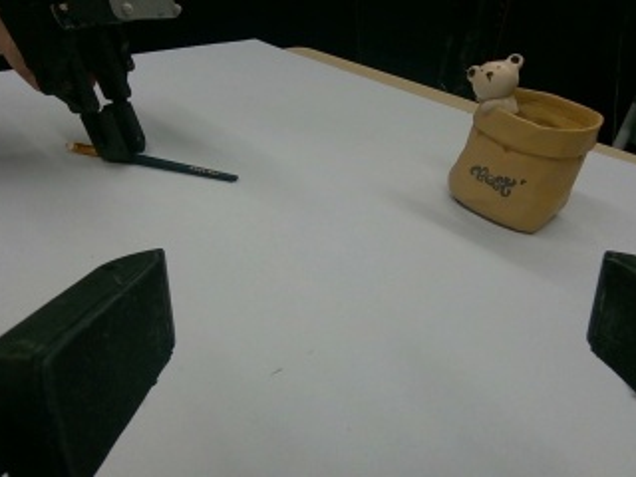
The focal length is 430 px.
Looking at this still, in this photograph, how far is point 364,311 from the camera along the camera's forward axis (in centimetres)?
23.0

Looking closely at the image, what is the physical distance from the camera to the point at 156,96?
47.1 centimetres

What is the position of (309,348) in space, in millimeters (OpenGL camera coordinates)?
(-4, -53, -209)

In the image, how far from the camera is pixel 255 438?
6.83 inches

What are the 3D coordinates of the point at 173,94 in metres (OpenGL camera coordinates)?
(-0.156, 0.157, -0.478)

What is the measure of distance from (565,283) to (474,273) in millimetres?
55

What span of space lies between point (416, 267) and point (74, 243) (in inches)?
8.19

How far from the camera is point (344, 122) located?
441 millimetres

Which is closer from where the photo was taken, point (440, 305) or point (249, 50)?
point (440, 305)

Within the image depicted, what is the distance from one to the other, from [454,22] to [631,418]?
6.097 feet

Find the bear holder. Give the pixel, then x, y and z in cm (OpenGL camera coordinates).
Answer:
(521, 158), at (12.8, 5.1, -26.4)

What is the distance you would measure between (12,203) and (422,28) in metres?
1.707

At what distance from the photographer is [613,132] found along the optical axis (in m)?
1.596

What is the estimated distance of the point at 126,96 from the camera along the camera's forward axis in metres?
0.346

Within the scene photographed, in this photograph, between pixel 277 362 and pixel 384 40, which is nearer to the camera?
pixel 277 362

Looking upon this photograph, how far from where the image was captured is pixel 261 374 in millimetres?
197

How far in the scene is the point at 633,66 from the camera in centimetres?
145.5

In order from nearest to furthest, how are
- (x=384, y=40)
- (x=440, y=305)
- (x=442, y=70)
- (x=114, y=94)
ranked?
1. (x=440, y=305)
2. (x=114, y=94)
3. (x=384, y=40)
4. (x=442, y=70)
